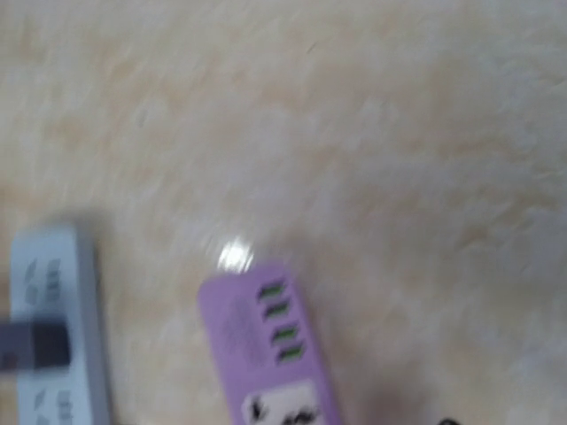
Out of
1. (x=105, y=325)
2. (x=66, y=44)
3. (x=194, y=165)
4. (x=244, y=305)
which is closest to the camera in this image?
(x=244, y=305)

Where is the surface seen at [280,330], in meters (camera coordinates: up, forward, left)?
(-0.056, 0.211, -0.001)

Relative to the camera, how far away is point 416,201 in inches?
10.01

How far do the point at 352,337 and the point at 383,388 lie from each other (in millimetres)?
32

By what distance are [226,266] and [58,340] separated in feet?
0.320

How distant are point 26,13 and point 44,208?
17.1cm

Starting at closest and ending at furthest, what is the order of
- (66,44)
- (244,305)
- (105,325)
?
(244,305) < (105,325) < (66,44)

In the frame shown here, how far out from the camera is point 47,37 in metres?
0.305

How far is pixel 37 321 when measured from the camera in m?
0.194

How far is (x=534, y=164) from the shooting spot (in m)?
0.256

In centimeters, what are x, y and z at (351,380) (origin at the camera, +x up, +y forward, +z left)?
(-8.9, 23.1, -3.8)

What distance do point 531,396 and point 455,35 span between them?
9.09 inches

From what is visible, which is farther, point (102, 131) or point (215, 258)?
point (102, 131)

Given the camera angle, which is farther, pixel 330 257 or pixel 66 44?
pixel 66 44

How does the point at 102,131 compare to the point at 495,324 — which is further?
the point at 102,131

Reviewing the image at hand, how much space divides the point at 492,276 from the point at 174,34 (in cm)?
25.7

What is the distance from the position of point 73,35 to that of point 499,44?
0.993 ft

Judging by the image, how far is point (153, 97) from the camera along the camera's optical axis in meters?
0.283

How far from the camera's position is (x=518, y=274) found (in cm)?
23.9

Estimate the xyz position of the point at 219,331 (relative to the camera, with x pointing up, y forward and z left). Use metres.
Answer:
(-0.057, 0.212, 0.029)

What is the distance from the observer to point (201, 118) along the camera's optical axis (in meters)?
0.277

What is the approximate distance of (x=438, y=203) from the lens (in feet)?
0.830

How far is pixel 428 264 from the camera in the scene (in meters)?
0.244
